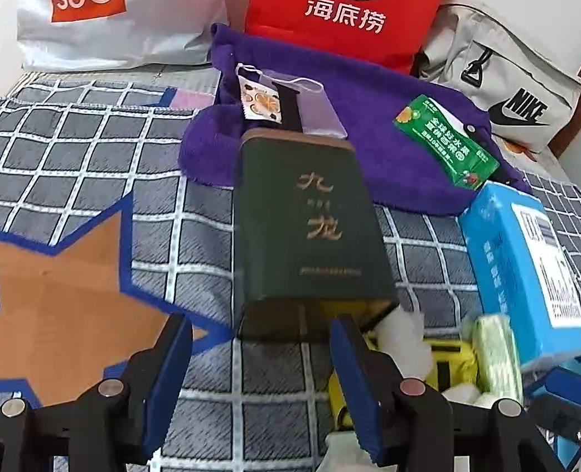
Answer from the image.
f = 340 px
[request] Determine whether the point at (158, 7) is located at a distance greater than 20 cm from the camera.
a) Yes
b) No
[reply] a)
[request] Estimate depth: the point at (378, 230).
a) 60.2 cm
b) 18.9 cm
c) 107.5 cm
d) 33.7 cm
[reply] b)
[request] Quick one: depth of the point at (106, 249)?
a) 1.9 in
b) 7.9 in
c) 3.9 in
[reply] b)
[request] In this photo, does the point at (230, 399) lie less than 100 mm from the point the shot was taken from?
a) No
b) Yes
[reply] a)
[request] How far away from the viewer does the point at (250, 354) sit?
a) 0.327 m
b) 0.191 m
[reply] b)
